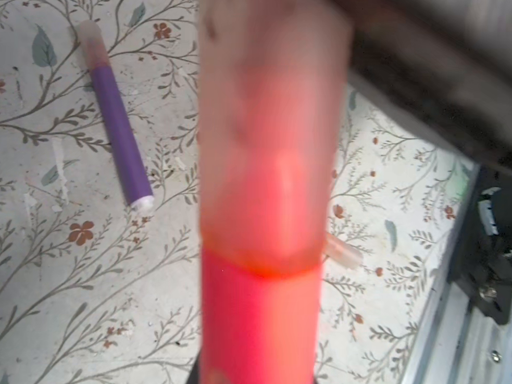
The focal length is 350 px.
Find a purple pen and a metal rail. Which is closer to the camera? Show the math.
Purple pen: pixel (115, 119), depth ≈ 23.3 cm
Metal rail: pixel (451, 346), depth ≈ 30.1 cm
Compare the depths: 23.3 < 30.1
Closer: purple pen
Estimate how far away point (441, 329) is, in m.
0.303
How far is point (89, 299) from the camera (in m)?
0.199
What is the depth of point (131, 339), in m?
0.200
